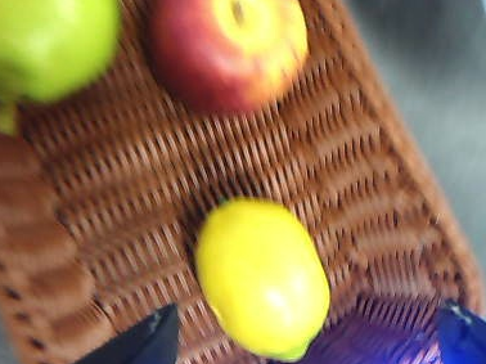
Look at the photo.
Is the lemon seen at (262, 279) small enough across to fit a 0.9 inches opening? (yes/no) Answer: No.
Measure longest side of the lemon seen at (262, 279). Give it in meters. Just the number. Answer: 0.081
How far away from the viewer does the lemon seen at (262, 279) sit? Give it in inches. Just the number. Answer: 10.2
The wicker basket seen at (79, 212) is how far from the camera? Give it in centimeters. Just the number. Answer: 28.6
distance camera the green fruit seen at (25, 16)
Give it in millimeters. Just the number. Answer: 230
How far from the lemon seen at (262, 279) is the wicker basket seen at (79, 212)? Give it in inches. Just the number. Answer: 3.9
